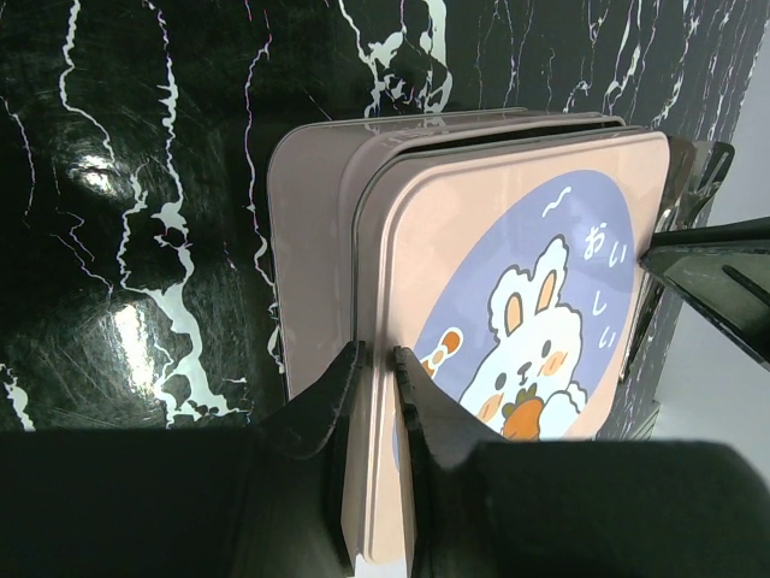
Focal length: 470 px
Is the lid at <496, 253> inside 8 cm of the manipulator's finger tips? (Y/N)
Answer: Y
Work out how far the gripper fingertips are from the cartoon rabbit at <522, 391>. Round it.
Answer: 10 cm
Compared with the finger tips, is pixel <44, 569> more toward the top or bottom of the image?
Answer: bottom
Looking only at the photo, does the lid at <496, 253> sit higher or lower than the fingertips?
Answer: higher
